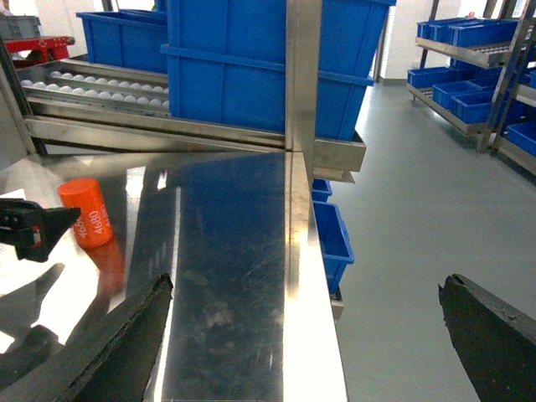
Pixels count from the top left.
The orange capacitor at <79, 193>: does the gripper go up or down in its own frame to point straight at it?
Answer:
Move the gripper down.
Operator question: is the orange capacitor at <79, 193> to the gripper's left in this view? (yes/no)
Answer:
Yes
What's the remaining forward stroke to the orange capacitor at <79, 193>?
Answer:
About 28.4 centimetres, forward only.
